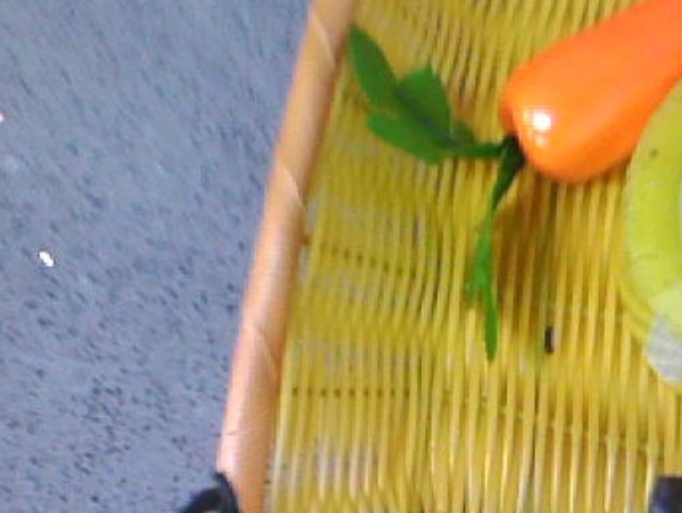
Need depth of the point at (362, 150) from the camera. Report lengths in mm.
around 285 millimetres
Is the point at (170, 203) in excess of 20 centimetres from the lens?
yes
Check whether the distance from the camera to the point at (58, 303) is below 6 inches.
no
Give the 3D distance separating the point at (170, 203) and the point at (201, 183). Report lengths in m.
around 0.013 metres
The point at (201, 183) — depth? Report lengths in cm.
around 34.9 centimetres
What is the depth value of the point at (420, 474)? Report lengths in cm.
around 28.3 centimetres
